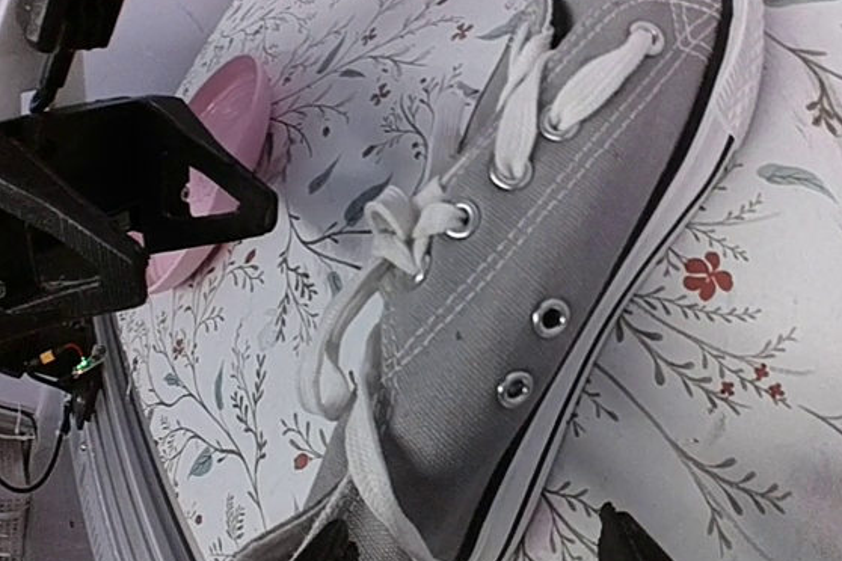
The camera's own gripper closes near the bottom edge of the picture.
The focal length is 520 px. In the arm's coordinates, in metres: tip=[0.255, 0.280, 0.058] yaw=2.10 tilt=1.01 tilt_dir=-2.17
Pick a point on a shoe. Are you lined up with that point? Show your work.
Shoe: pixel (611, 115)
Spot straight below the gripper: (580, 523)
Error right in the picture: about 0.039 m
Error up in the picture: about 0.088 m
Picture right, in the arm's axes = (cos(yaw), sin(yaw)) = (cos(2.10), sin(2.10)) = (-0.505, 0.863)
Picture up, in the arm's axes = (-sin(yaw), cos(yaw)) = (-0.863, -0.505)
Move = error right * picture right + error up * picture up = 0.039 * (-0.505, 0.863) + 0.088 * (-0.863, -0.505) = (-0.096, -0.011) m
Goal = tip + move = (0.255, 0.280) + (-0.096, -0.011) = (0.159, 0.269) m
Distance to move = sqrt((-0.096)^2 + (-0.011)^2) = 0.097 m
Lined up (within 0.02 m)? 0.097 >= 0.02, so no
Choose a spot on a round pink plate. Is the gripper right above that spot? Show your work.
Round pink plate: pixel (233, 103)
Spot straight below the gripper: (580, 523)
Error right in the picture: about -0.254 m
Error up in the picture: about 0.296 m
Picture right, in the arm's axes = (cos(yaw), sin(yaw)) = (cos(2.10), sin(2.10)) = (-0.505, 0.863)
Picture up, in the arm's axes = (-sin(yaw), cos(yaw)) = (-0.863, -0.505)
Move = error right * picture right + error up * picture up = -0.254 * (-0.505, 0.863) + 0.296 * (-0.863, -0.505) = (-0.127, -0.369) m
Goal = tip + move = (0.255, 0.280) + (-0.127, -0.369) = (0.128, -0.089) m
Distance to move = sqrt((-0.127)^2 + (-0.369)^2) = 0.390 m
Lined up (within 0.02 m)? 0.390 >= 0.02, so no
